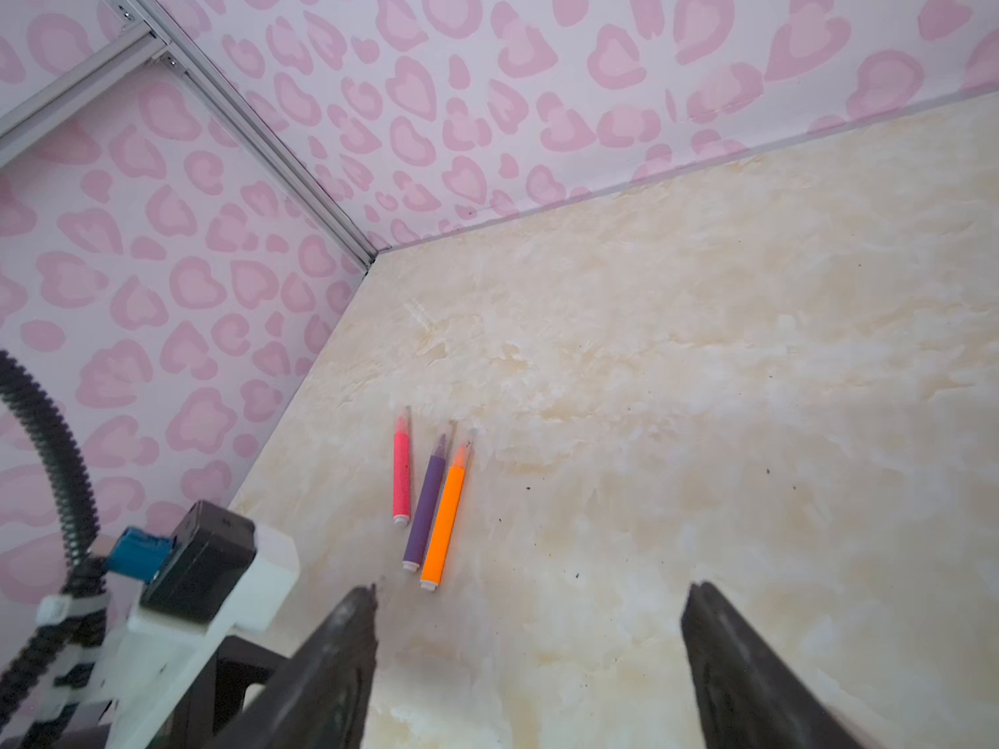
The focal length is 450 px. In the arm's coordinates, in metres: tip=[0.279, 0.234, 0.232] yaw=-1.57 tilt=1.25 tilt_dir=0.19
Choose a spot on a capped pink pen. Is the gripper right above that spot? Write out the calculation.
Capped pink pen: at (402, 469)
Going straight down, the gripper lands at: (727, 716)
Offset right in the picture ≈ -0.256 m
Offset up in the picture ≈ 0.199 m
Picture right, in the arm's axes = (cos(yaw), sin(yaw)) = (cos(-1.57), sin(-1.57)) = (0.001, -1.000)
Picture up, in the arm's axes = (-sin(yaw), cos(yaw)) = (1.000, 0.001)
Move = offset right * picture right + offset up * picture up = -0.256 * (0.001, -1.000) + 0.199 * (1.000, 0.001) = (0.199, 0.256) m
Goal = tip + move = (0.279, 0.234) + (0.199, 0.256) = (0.478, 0.490) m
Length of the move = sqrt(0.199^2 + 0.256^2) = 0.324 m
Lined up (within 0.02 m)? 0.324 >= 0.02, so no
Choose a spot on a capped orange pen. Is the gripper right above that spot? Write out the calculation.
Capped orange pen: at (444, 517)
Going straight down, the gripper lands at: (727, 716)
Offset right in the picture ≈ -0.195 m
Offset up in the picture ≈ 0.139 m
Picture right, in the arm's axes = (cos(yaw), sin(yaw)) = (cos(-1.57), sin(-1.57)) = (0.001, -1.000)
Picture up, in the arm's axes = (-sin(yaw), cos(yaw)) = (1.000, 0.001)
Move = offset right * picture right + offset up * picture up = -0.195 * (0.001, -1.000) + 0.139 * (1.000, 0.001) = (0.139, 0.195) m
Goal = tip + move = (0.279, 0.234) + (0.139, 0.195) = (0.418, 0.429) m
Length of the move = sqrt(0.139^2 + 0.195^2) = 0.239 m
Lined up (within 0.02 m)? 0.239 >= 0.02, so no
